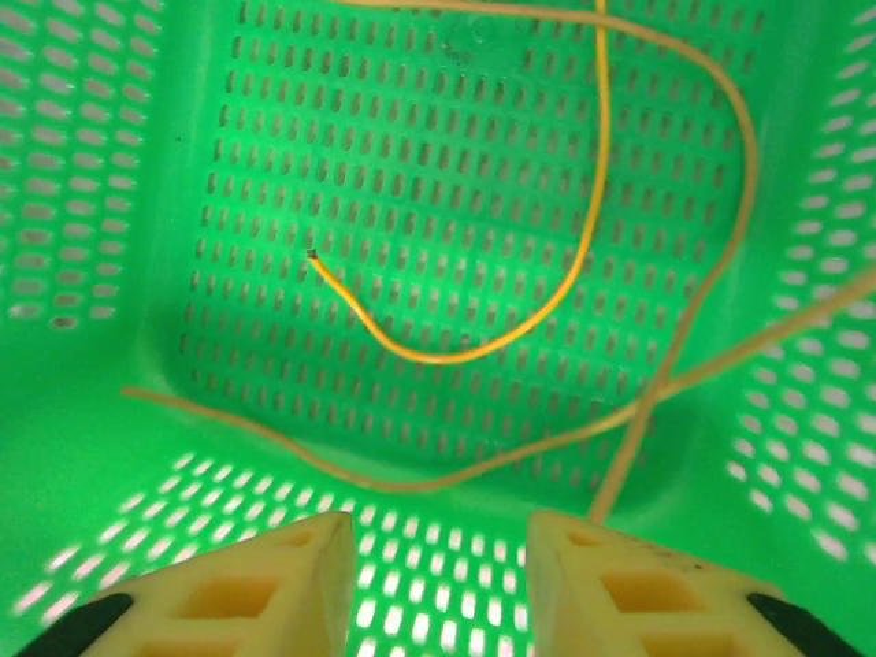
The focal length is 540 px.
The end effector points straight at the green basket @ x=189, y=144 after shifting 8.6 centimeters left and 5.1 centimeters up.
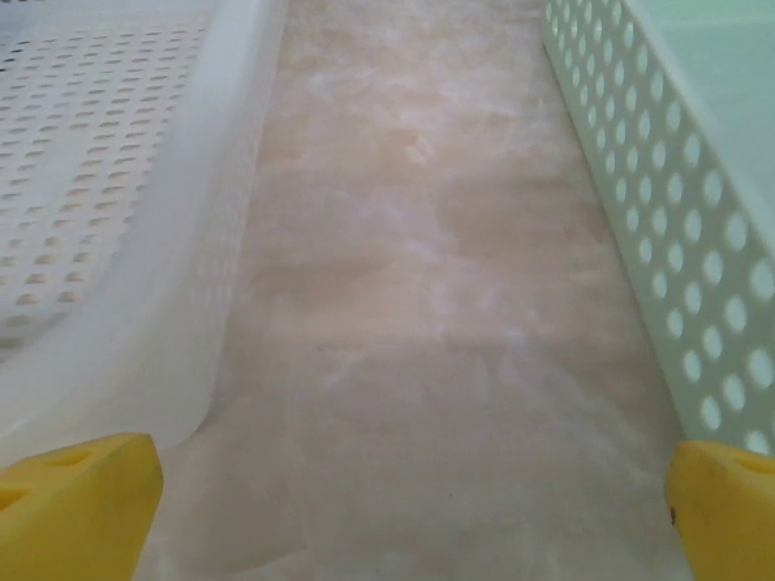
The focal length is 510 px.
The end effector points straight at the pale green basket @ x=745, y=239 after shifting 7.6 centimeters right and 2.9 centimeters up.
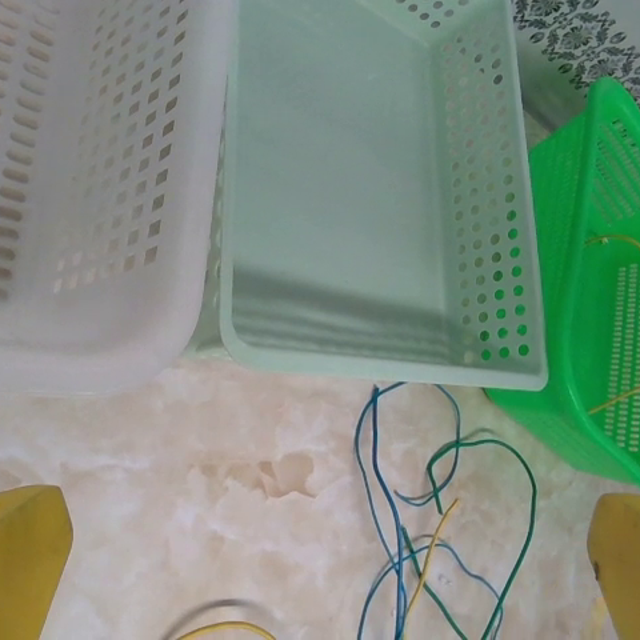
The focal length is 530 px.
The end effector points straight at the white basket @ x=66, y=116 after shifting 13.3 centimeters left and 5.1 centimeters up.
